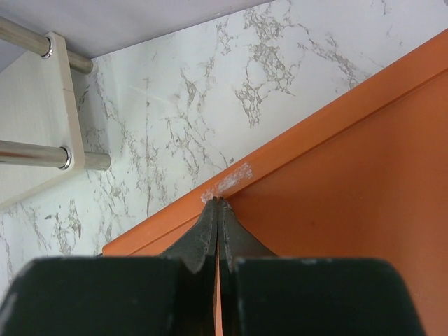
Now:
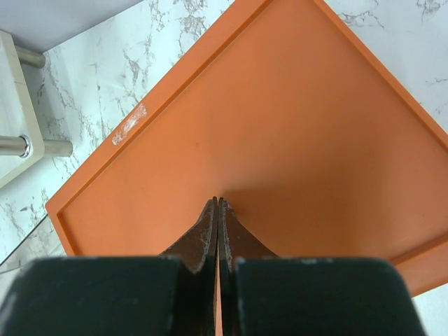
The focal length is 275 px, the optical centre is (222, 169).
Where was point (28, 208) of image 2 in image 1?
[53, 217]
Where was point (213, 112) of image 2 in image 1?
[339, 188]
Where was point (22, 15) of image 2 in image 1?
[81, 22]
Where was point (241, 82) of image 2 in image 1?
[382, 161]
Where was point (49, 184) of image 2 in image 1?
[79, 196]
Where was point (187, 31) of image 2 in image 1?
[256, 59]
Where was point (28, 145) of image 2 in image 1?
[69, 158]
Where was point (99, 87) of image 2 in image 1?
[148, 104]
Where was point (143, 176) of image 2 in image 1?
hidden
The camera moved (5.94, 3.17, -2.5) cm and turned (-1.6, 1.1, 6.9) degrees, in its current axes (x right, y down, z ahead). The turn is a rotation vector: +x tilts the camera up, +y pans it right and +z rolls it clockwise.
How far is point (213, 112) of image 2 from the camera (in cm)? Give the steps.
Same point in image 1: (339, 188)
Lens distortion: small
Without the rotation = (339, 188) rotated by (1.6, -1.1, -6.9) degrees = (334, 166)
Shift in x = 334 - 213 = 121 px
Pixels from centre = 334 - 222 = 112 px
Depth = (focal length · move right - pixels from centre · move ahead) / shift = (275 · 5.94 - 112 · (-2.5)) / 121 = (1633.5 - (-280)) / 121 = 1913.5 / 121 = 15.8 cm
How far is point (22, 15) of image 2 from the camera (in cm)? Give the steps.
Same point in image 1: (81, 22)
Lens distortion: small
Without the rotation = (81, 22) rotated by (1.6, -1.1, -6.9) degrees = (55, 29)
Shift in x = 55 - 22 = 33 px
Pixels from centre = 55 - 222 = -167 px
Depth = (focal length · move right - pixels from centre · move ahead) / shift = (275 · 5.94 - (-167) · (-2.5)) / 33 = (1633.5 - 417.5) / 33 = 1216 / 33 = 36.8 cm
